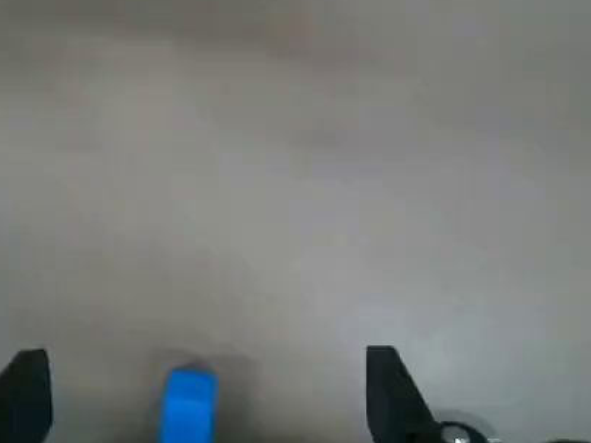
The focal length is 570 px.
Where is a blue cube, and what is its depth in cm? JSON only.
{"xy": [187, 413], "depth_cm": 21.0}
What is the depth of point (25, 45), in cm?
21.1
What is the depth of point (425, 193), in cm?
22.3
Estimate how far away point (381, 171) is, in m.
0.221
